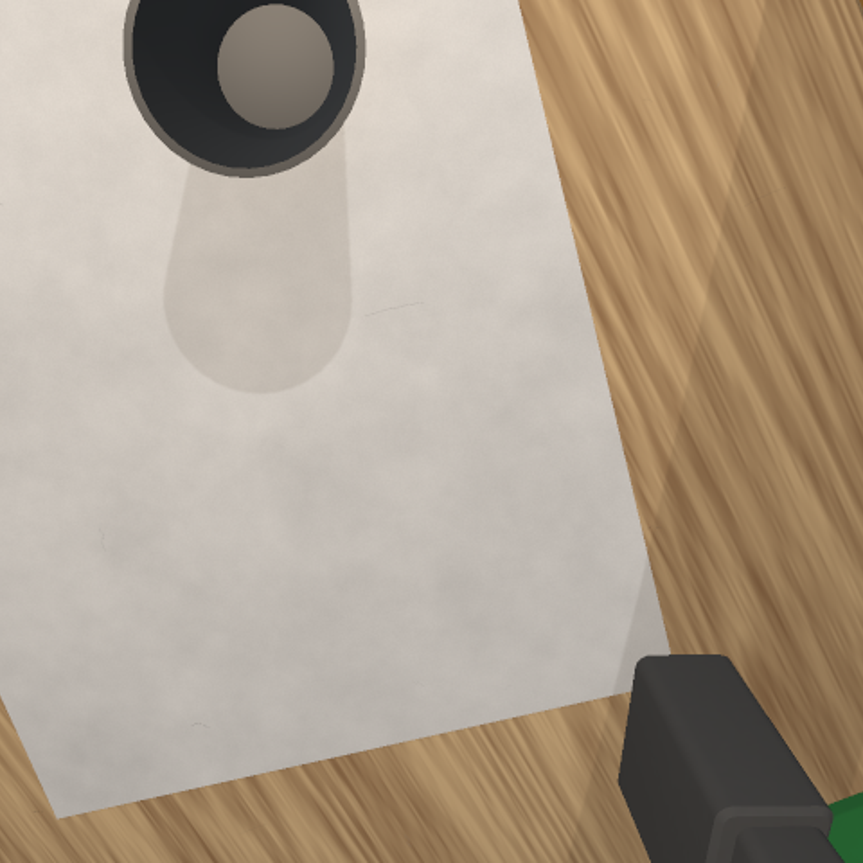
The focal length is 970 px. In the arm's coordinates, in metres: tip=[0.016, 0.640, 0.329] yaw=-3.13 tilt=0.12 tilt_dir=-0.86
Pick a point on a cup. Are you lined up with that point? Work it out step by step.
Cup: at (245, 78)
Where the gripper would land: (363, 253)
Offset right in the image ≈ -0.049 m
Offset up in the image ≈ 0.073 m
Image right, in the arm's axes = (cos(yaw), sin(yaw)) = (cos(-3.13), sin(-3.13)) = (-1.000, -0.012)
Image up, in the arm's axes = (-sin(yaw), cos(yaw)) = (0.012, -1.000)
Move = offset right · image right + offset up · image up = -0.049 · (-1.000, -0.012) + 0.073 · (0.012, -1.000) = (0.050, -0.072) m
Goal = tip + move = (0.016, 0.640) + (0.050, -0.072) = (0.066, 0.568) m
Distance to move = √(0.050² + (-0.072)²) = 0.088 m
Lined up (within 0.02 m)? 0.088 ≥ 0.02, so no
